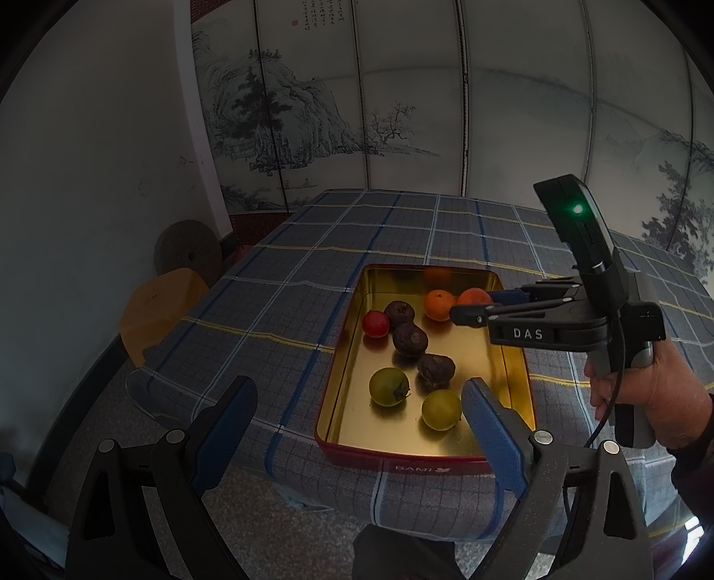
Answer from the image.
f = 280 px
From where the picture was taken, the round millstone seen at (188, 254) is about 137.7 centimeters away.
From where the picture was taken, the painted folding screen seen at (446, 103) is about 76.6 centimeters away.
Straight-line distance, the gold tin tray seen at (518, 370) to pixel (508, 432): 18.7 centimeters.
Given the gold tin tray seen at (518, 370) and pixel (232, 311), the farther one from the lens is pixel (232, 311).
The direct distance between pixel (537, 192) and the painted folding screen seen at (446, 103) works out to 94.2 centimeters.
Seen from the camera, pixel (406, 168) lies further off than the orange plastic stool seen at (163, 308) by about 38.9 centimeters.
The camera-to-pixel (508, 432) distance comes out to 7.2 centimeters.
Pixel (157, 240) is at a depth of 124.7 centimeters.
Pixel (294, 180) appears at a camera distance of 135.3 centimeters.
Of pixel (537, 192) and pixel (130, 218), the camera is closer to pixel (537, 192).
